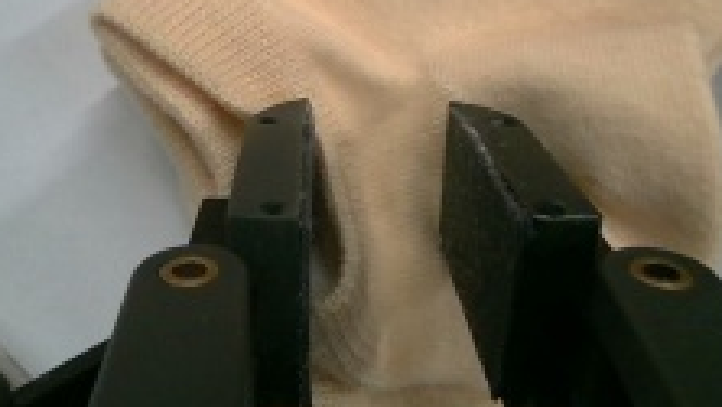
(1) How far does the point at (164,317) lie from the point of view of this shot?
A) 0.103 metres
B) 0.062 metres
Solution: B
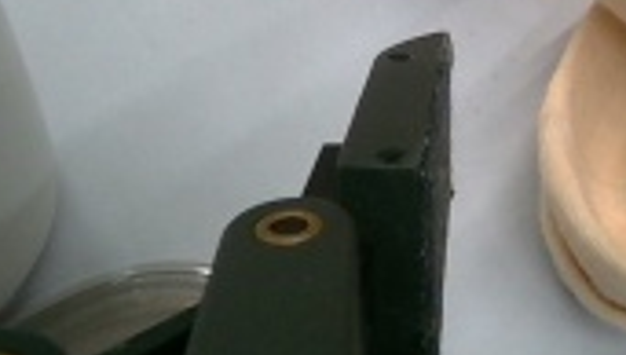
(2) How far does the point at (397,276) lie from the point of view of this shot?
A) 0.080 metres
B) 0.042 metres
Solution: A
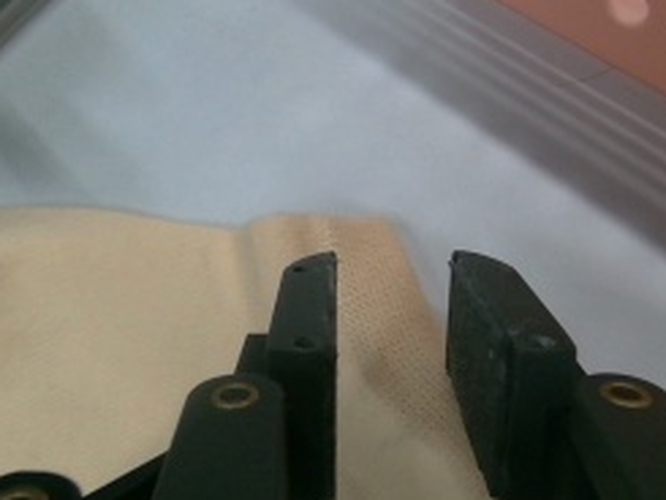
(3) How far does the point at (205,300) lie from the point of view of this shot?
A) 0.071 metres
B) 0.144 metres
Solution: B
